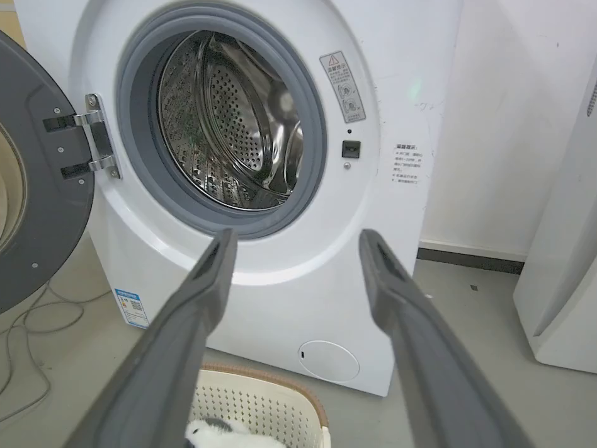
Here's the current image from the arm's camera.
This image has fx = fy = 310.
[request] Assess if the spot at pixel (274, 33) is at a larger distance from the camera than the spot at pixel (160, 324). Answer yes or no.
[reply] Yes.
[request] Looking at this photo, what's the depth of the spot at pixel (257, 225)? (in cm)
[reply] Approx. 49.2 centimetres.
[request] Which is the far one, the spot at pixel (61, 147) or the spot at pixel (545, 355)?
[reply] The spot at pixel (545, 355).
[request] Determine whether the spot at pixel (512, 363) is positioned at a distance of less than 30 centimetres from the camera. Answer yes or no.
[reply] No.
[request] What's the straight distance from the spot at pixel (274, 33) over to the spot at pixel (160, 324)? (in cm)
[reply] Approx. 37.3 centimetres.
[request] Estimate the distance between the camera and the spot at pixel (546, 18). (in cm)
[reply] Approx. 62.1 centimetres.
